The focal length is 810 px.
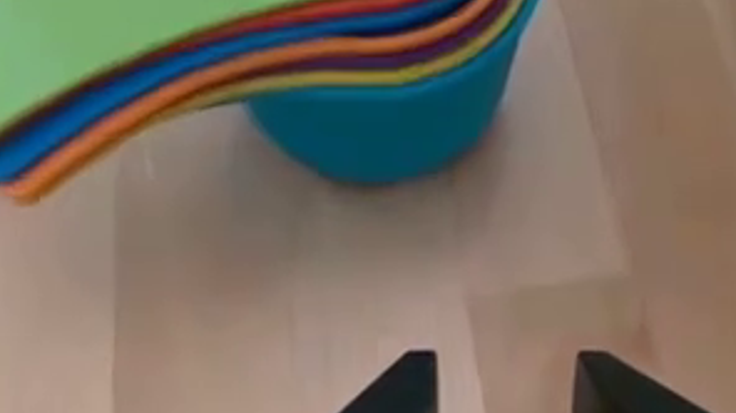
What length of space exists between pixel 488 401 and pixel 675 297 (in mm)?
62

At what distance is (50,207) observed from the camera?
9.26 inches

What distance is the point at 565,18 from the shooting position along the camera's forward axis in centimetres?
26.7

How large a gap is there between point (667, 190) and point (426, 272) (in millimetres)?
78

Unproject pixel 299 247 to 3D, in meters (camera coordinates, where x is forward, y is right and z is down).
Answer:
(0.228, -0.019, 0.012)

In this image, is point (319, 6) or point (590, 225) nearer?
point (319, 6)

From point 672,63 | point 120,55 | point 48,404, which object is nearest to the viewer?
point 120,55

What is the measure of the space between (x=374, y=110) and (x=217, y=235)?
2.48 inches

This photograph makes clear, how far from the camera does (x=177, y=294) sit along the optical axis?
22.2 cm

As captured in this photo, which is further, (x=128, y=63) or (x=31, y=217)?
(x=31, y=217)

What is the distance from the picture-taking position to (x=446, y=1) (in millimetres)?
184

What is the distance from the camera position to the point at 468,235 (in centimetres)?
22.9

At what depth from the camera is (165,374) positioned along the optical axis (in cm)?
21.1

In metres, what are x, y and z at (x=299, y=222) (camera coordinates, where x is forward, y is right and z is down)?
(0.232, -0.019, 0.005)

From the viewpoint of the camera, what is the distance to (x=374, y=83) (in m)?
0.185

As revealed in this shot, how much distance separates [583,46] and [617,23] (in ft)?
0.053

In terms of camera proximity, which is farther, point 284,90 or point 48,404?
point 48,404

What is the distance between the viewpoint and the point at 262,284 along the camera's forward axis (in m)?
0.223

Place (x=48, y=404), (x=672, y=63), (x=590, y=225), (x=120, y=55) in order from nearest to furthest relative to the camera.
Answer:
(x=120, y=55)
(x=48, y=404)
(x=590, y=225)
(x=672, y=63)

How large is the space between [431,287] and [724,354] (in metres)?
0.082

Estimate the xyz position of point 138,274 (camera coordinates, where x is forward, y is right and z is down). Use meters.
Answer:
(0.225, -0.062, 0.019)

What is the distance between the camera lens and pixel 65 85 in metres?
0.173

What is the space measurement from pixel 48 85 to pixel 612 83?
0.543 ft
